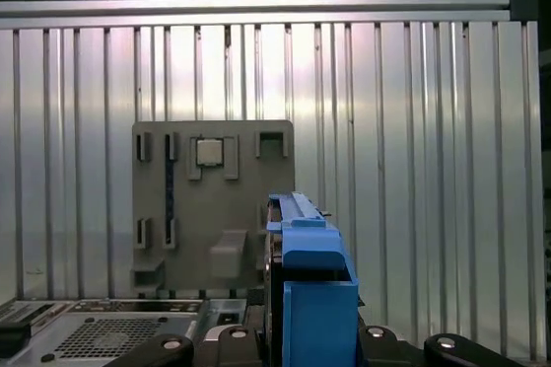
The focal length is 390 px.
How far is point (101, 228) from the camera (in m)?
0.511
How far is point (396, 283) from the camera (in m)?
0.515
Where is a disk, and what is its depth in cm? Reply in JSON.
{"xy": [307, 311], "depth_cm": 10.7}
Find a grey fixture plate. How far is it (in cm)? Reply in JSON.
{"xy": [213, 202], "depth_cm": 50.5}
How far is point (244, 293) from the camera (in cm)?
51.0
